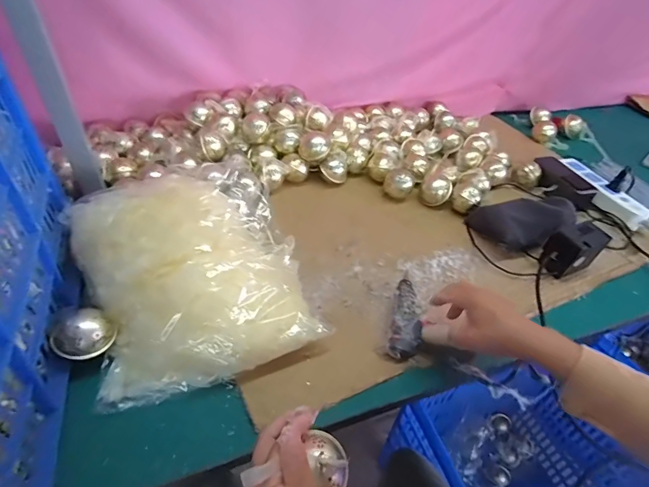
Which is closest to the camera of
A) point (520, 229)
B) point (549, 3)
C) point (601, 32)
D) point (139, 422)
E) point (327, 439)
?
point (327, 439)

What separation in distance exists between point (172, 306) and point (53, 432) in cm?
16.0

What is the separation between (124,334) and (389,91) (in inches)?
34.60

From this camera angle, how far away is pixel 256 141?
2.467 feet

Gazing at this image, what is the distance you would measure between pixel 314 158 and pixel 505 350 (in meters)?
0.463

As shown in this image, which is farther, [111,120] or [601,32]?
[601,32]

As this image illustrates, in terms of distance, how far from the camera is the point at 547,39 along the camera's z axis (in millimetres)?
1123

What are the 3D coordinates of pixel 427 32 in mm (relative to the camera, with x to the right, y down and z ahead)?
(242, -498, 914)

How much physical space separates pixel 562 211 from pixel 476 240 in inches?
5.87

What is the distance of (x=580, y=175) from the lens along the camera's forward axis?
852 mm

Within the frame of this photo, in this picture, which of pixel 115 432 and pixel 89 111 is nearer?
pixel 115 432

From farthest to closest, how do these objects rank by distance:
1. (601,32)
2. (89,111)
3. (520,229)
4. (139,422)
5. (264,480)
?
(601,32), (89,111), (520,229), (139,422), (264,480)

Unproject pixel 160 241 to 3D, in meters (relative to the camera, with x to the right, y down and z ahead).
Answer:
(-0.191, -0.002, 0.456)

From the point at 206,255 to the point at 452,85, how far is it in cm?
93.4

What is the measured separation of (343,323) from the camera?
0.524m

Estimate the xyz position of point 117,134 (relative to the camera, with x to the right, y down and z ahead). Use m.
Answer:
(-0.395, -0.208, 0.742)

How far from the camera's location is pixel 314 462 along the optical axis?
0.333m

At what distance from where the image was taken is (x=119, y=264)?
46.1 cm

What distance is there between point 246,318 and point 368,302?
0.625 ft

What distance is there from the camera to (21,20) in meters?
0.476

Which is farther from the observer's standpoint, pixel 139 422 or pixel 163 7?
pixel 163 7

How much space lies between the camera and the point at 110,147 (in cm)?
72.6

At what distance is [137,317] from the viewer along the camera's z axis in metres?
0.439
